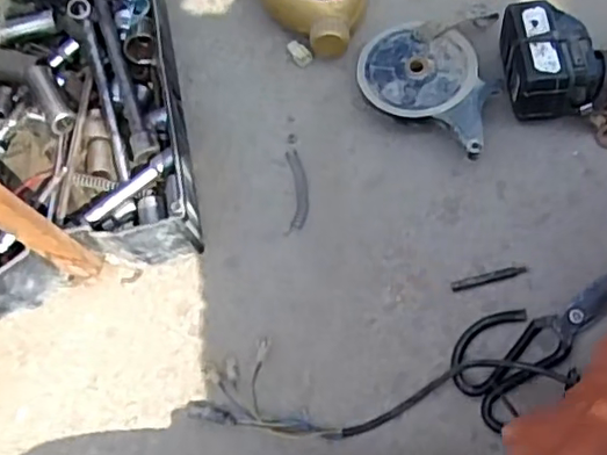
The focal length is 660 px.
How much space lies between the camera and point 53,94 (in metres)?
0.704

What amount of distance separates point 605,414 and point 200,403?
343 millimetres

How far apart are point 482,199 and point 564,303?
0.408ft

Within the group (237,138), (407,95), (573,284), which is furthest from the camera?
(237,138)

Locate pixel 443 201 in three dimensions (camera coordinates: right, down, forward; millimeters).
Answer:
(136, -25, 631)

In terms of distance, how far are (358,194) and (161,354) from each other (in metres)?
0.228

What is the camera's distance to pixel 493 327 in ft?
1.878

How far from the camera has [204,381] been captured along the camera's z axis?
60.8 centimetres

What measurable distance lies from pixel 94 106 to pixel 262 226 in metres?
0.217

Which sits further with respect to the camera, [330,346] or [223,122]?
[223,122]

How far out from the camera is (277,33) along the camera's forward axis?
724 mm

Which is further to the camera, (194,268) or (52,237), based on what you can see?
(194,268)

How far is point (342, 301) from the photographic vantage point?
0.619m

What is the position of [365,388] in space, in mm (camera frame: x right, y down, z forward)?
(54, 136, 579)

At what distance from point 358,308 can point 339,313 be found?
0.058 feet

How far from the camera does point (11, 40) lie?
746mm

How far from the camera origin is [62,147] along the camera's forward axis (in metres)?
0.690

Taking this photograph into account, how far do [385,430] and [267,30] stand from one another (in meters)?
0.433

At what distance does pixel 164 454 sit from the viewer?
596 millimetres

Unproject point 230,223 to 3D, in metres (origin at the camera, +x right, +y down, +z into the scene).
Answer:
(-0.069, -0.005, 0.669)

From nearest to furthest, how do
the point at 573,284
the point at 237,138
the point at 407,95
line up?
the point at 573,284
the point at 407,95
the point at 237,138

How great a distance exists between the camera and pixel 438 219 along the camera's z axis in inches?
24.64

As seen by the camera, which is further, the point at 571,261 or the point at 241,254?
the point at 241,254
